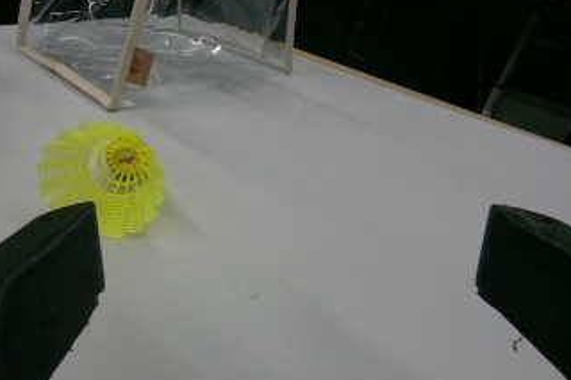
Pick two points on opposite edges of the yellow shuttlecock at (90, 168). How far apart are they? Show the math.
True size ≈ 6.5 cm
Opposite edges: (47, 146), (158, 204)
Size in the image = √((158 − 47)² + (204 − 146)²) = 125 px
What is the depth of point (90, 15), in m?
0.47
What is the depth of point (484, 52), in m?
1.62
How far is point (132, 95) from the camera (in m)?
0.38
